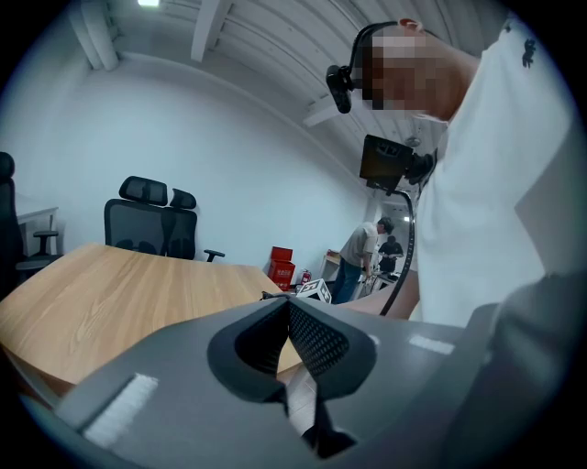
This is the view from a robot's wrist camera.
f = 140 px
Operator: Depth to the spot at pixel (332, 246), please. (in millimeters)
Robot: 2432
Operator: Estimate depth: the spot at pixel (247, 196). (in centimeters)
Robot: 140.3
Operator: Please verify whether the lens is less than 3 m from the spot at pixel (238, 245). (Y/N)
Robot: Y
